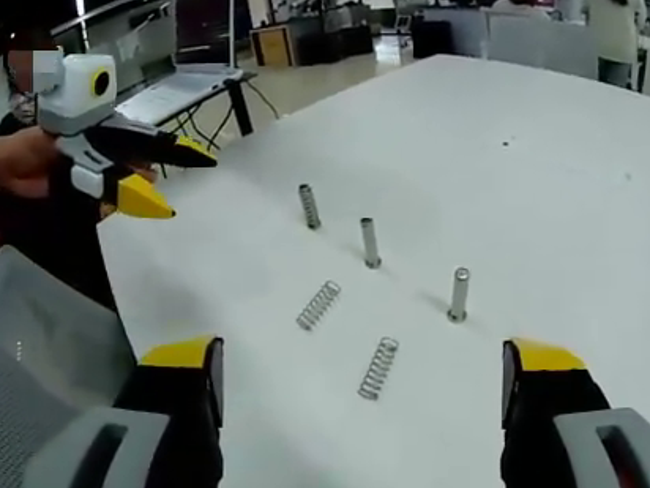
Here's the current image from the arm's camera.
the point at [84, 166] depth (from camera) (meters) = 0.211
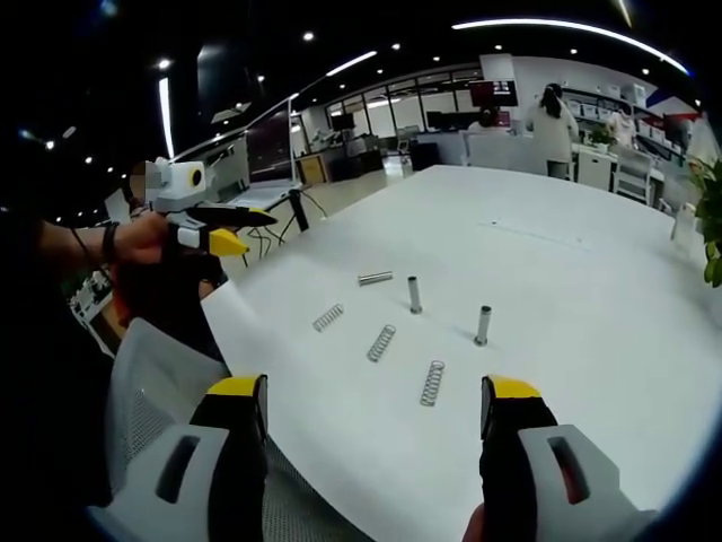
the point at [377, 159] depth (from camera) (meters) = 4.879
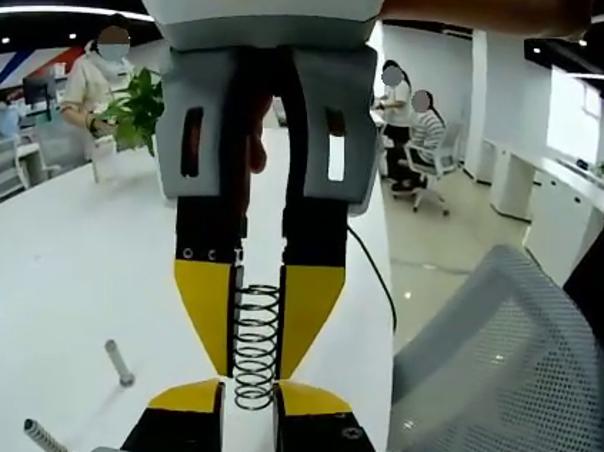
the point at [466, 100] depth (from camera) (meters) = 4.519
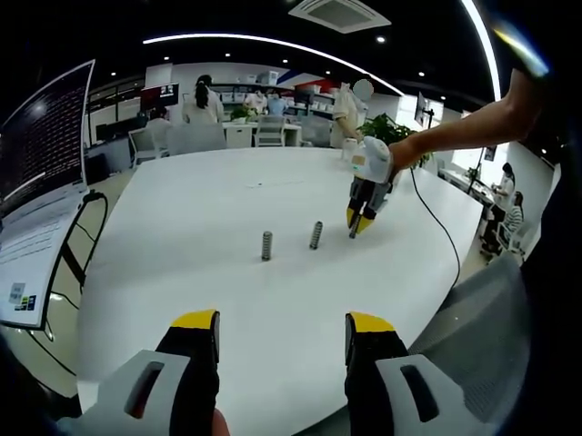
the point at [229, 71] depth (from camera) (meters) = 3.955
